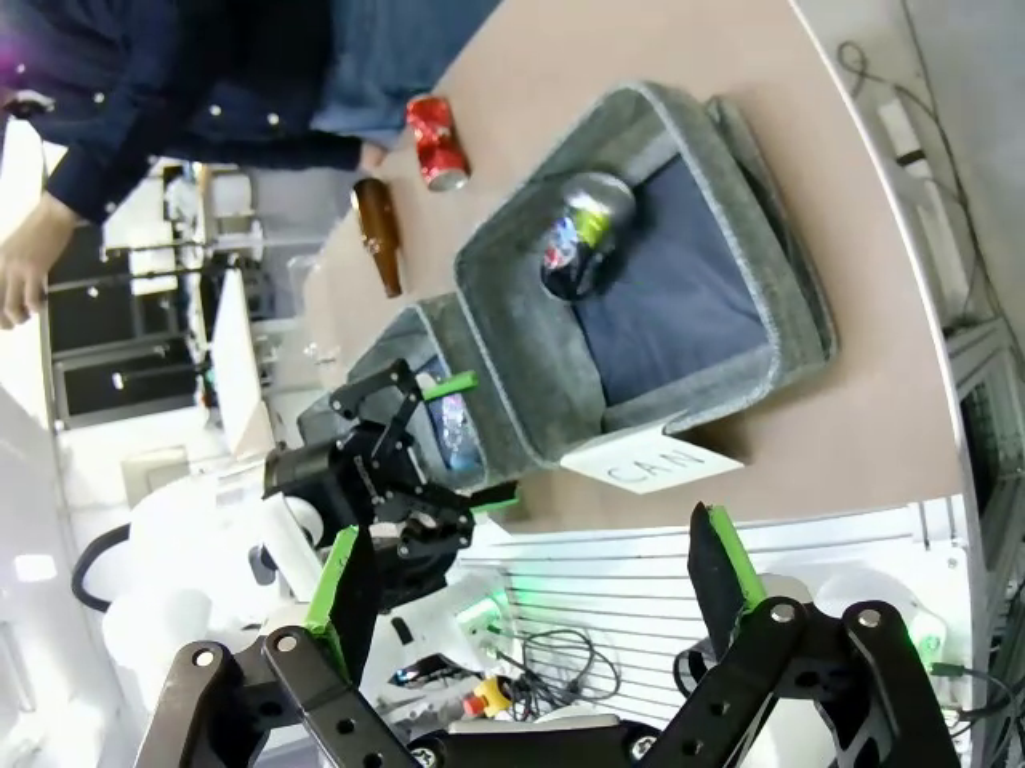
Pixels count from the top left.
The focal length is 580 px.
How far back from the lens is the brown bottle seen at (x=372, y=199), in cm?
It's 84.4 cm away.
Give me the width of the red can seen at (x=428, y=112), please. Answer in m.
roughly 0.048 m
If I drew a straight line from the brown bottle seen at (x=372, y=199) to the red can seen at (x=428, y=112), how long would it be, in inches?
8.2 in
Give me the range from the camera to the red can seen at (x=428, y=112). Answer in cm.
67.5 cm from the camera.
